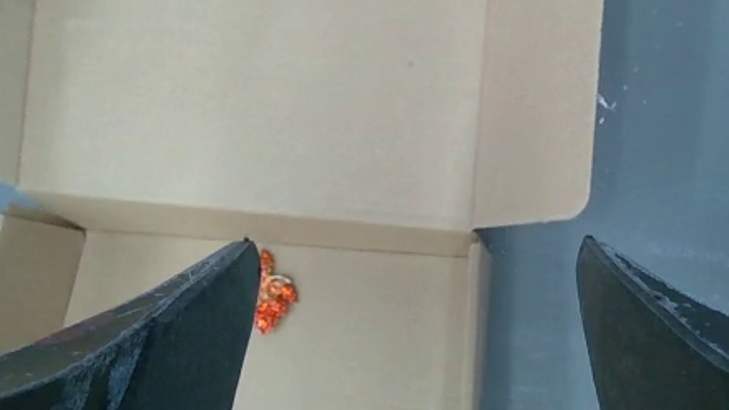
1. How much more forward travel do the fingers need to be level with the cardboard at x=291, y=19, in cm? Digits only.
19.4
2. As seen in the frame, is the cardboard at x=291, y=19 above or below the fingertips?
Above.
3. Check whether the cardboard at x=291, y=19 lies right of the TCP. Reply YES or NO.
NO.
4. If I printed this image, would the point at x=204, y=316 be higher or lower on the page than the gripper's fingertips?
Lower.
